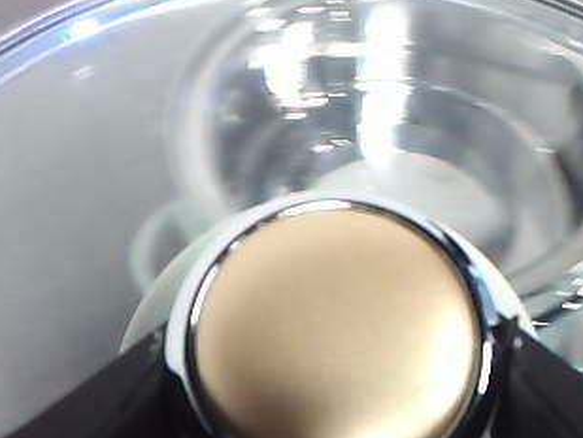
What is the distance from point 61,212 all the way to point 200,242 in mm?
454

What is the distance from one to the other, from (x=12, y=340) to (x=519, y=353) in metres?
0.455

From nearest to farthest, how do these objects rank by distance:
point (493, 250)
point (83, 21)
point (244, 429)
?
point (244, 429)
point (83, 21)
point (493, 250)

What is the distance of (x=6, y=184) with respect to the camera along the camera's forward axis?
1.922ft

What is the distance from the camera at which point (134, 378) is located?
11.0 centimetres

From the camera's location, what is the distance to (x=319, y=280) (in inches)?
4.41

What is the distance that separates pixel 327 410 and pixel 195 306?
0.022 meters

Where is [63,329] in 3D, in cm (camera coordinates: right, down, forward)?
(-13.5, 6.5, 52.2)

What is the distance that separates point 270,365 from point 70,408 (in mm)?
24

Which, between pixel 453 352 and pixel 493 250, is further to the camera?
pixel 493 250

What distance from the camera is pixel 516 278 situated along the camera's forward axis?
1.222 feet

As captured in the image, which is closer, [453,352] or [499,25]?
[453,352]

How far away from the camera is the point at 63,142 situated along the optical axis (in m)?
0.600

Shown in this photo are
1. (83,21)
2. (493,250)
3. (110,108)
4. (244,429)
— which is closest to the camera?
(244,429)

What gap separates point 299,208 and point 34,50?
0.293 feet

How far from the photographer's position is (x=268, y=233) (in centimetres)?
11.6

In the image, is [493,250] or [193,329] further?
[493,250]

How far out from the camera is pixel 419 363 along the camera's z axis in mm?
107

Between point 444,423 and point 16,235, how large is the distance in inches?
19.57

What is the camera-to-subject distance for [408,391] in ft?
0.345

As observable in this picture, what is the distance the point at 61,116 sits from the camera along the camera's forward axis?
0.615m

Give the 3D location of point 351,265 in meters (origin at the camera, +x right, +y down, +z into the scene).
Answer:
(0.008, 0.006, 0.113)

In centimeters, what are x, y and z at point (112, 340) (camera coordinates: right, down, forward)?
(-10.5, 7.1, 51.5)
